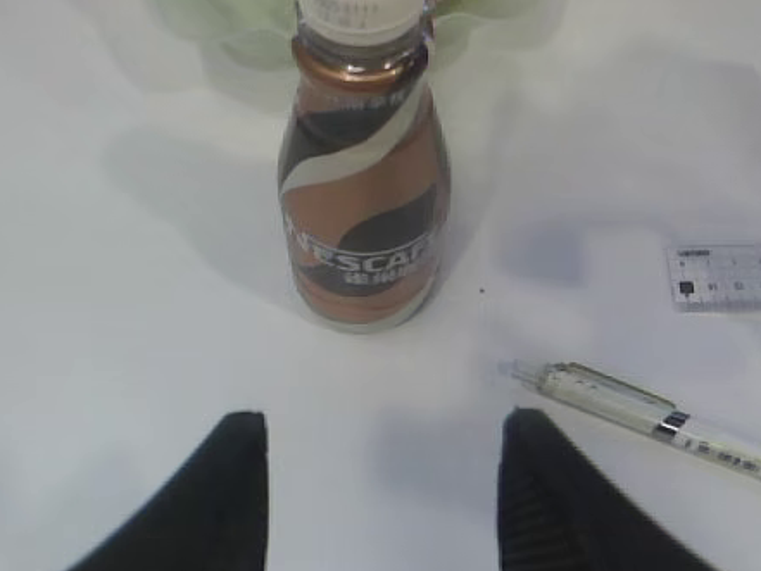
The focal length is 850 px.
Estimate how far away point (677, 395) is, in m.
0.316
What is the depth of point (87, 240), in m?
0.350
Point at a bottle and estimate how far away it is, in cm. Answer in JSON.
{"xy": [364, 181], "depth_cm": 24.4}
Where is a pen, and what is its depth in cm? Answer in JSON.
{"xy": [572, 383], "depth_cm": 31.0}
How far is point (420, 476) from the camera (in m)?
0.301
